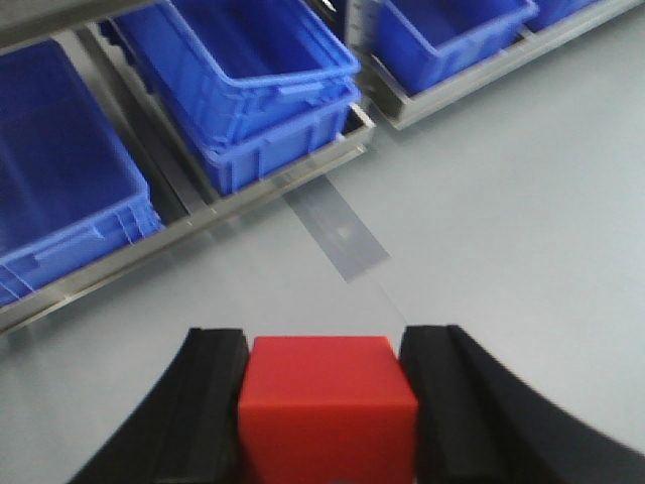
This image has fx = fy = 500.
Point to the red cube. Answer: (328, 404)
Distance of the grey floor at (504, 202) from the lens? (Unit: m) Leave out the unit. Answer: 1.342
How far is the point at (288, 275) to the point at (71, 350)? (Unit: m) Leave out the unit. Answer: 0.501
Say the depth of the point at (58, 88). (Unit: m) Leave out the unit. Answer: 1.101
